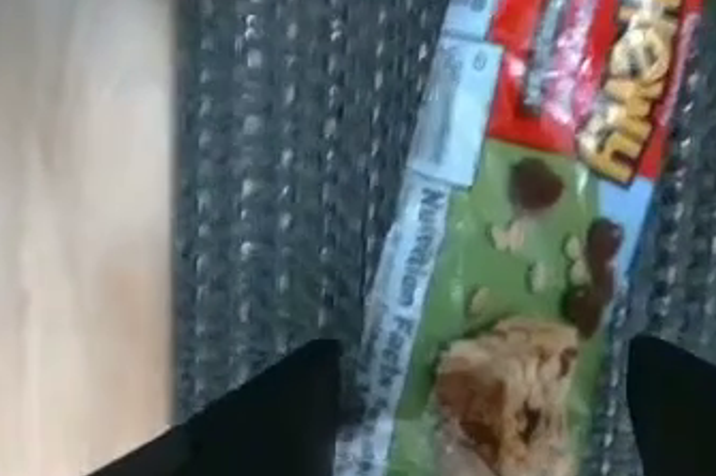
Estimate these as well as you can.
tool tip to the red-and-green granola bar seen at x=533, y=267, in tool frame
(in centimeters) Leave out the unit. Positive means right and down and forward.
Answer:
+0.5, -2.0, -0.5
